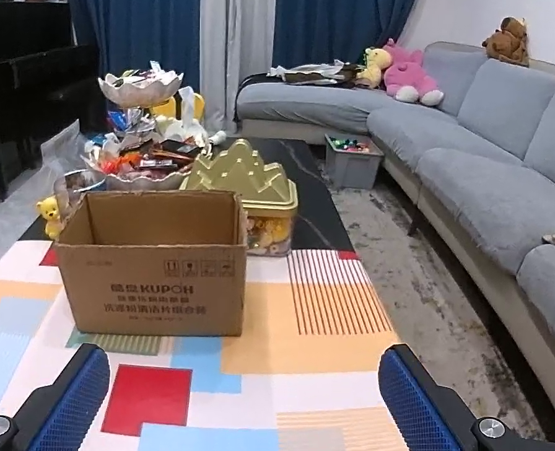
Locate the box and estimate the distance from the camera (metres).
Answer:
[155, 271], 0.427 metres

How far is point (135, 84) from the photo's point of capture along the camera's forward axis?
2.352ft

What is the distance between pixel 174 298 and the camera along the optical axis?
45.0cm

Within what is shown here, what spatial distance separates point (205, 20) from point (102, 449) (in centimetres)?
274.9

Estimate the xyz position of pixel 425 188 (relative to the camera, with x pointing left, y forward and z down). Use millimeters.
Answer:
(-589, 1431, -148)

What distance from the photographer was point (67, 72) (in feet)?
6.687

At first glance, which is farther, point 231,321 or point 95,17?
point 95,17

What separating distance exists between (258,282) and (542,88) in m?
1.742

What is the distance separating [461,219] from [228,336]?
0.894 m

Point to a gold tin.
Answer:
(245, 178)

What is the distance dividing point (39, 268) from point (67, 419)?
623 mm

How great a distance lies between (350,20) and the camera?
2578 millimetres

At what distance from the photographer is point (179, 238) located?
57.1cm

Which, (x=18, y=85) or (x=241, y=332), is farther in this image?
(x=18, y=85)

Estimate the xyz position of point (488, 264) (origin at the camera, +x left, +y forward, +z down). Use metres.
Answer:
(-0.633, 1.015, 0.111)

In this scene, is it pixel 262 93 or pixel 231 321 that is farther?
pixel 262 93

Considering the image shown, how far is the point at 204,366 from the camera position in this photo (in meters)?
0.449

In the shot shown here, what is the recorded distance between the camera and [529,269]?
2.645ft

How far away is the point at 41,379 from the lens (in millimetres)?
385
